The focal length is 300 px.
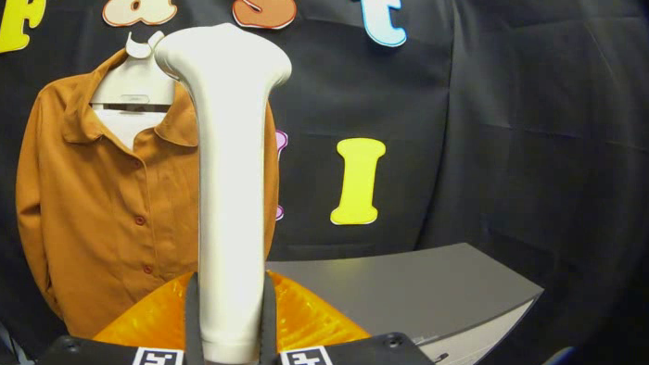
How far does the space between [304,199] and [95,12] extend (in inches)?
37.51

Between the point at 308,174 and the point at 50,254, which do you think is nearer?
the point at 50,254

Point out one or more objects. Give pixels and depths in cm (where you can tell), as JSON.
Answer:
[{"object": "grey table", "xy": [422, 289], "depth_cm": 51.9}, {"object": "white garment steamer", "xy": [229, 188], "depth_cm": 11.9}, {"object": "white hanger", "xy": [133, 91]}, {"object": "orange-brown button shirt", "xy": [97, 206], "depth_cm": 36.9}]

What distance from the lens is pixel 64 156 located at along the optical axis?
336mm

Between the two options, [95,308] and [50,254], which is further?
[95,308]

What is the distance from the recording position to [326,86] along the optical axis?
88.1 centimetres

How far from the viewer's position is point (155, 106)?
14.96 inches

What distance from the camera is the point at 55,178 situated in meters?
0.333

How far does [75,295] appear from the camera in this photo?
362mm

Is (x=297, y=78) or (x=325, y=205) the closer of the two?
(x=297, y=78)

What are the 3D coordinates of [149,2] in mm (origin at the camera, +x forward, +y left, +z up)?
(639, 487, 621)

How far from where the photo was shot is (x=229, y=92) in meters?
0.122

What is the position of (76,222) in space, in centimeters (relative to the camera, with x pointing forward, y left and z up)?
(35.6, 37.5, -9.0)

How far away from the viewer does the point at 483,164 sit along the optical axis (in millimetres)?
981

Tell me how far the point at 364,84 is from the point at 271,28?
1.157 feet

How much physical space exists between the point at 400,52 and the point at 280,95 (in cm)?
46.2

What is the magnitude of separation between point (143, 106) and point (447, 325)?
61.3 centimetres

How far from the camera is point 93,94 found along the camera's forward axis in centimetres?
35.2
